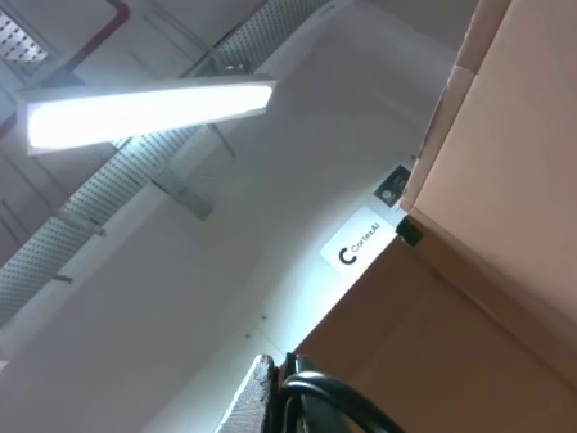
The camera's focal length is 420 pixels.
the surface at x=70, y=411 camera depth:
2.25 metres.
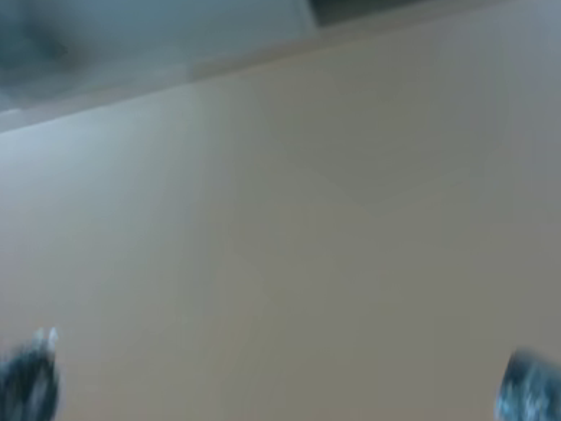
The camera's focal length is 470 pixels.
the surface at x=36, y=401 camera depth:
0.09 metres.
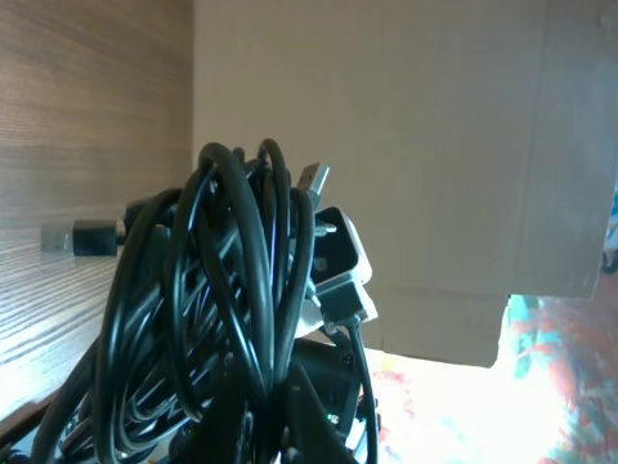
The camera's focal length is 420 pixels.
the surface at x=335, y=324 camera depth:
0.23 metres.
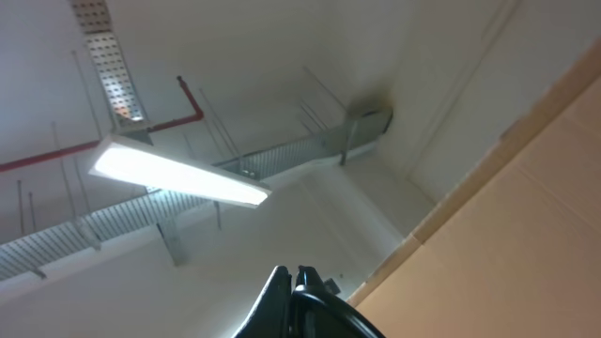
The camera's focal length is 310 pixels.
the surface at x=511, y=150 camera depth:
0.47 metres.
